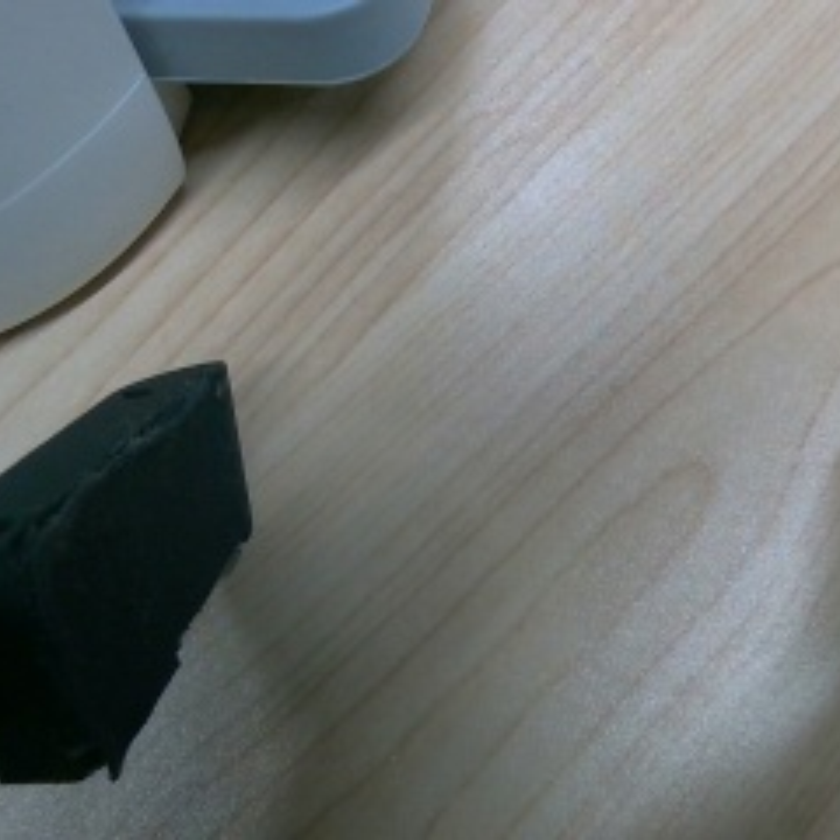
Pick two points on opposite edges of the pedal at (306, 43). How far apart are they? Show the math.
True span ~ 3.5 cm
Edges: (134, 43), (411, 43)
Span in pixels = 411 - 134 = 277 px
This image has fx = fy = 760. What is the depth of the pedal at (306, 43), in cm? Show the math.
Distance from the camera = focal length * true span / span in pixels = 760 * 3.5 / 277 = 9.6 cm
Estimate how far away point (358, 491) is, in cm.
10.2
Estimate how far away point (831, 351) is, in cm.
11.1
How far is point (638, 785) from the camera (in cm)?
8.9
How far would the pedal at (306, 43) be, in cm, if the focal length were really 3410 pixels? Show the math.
Distance from the camera = focal length * true span / span in pixels = 3410 * 3.5 / 277 = 43.1 cm
